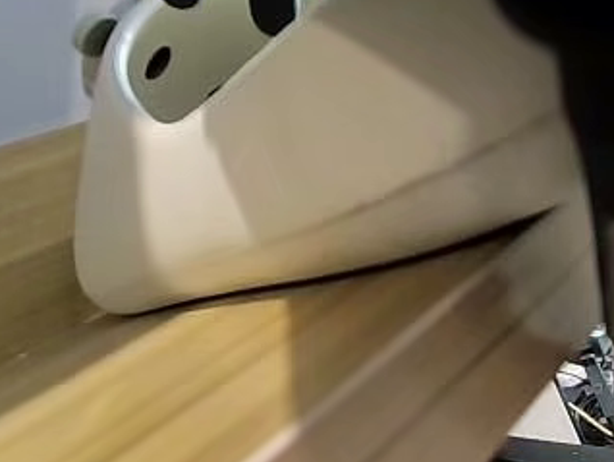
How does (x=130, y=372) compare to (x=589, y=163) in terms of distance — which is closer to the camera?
(x=589, y=163)

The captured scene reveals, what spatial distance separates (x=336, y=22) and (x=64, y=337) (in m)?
0.112

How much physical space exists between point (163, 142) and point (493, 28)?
0.069m

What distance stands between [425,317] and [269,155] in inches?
1.49

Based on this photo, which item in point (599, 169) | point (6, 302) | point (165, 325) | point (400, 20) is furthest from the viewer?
point (6, 302)

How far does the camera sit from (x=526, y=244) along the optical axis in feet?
0.298

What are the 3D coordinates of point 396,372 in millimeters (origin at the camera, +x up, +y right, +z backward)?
(-20, 13, -82)

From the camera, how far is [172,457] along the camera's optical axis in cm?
7.8

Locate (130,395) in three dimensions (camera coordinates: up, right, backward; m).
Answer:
(-0.028, -0.031, -0.102)

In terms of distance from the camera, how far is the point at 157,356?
0.111 metres

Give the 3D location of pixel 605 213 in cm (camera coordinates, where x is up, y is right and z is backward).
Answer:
(0.2, 3.4, -6.5)

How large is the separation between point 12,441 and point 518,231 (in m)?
0.094

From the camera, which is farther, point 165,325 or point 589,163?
point 165,325

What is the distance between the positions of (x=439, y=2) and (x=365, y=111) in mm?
20

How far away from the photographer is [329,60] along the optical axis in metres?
0.094

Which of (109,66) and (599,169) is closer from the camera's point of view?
(599,169)

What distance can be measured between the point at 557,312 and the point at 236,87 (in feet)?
0.228

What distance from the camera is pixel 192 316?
4.76 inches

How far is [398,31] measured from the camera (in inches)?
3.36

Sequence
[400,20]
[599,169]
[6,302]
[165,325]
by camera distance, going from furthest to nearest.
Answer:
[6,302] > [165,325] > [400,20] > [599,169]

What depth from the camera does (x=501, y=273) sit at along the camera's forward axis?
0.091 metres

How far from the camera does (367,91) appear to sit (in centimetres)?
9.1

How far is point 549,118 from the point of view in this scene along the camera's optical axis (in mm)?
83
